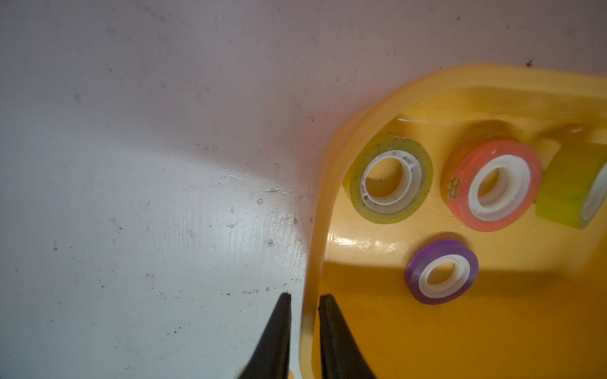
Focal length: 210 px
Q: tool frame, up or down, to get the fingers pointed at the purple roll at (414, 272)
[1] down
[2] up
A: 1
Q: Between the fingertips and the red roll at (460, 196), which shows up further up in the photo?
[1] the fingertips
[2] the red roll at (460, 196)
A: 2
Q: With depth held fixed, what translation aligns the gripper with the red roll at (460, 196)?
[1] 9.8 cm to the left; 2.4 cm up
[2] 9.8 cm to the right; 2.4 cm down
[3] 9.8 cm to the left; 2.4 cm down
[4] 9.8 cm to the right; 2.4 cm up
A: 4
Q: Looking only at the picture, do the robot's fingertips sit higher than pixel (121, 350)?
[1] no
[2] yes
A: 2
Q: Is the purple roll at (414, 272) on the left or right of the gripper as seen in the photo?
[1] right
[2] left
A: 1
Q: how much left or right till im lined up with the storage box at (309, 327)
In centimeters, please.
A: 0.2 cm to the right
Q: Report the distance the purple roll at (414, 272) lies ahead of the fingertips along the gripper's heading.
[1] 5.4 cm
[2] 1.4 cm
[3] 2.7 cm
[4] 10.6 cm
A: 1
